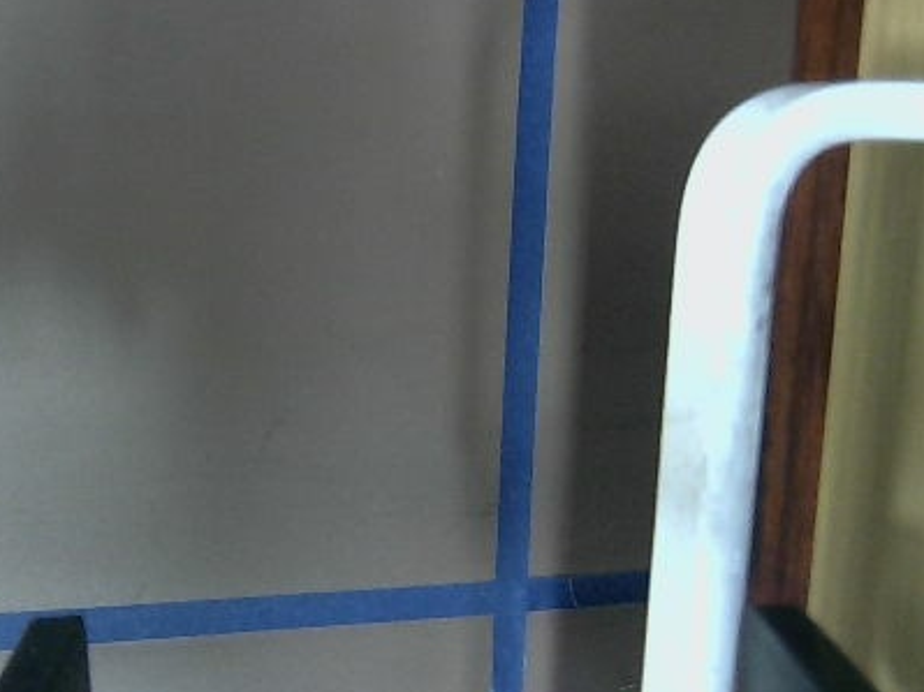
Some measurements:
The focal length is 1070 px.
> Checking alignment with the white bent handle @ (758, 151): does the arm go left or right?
Right
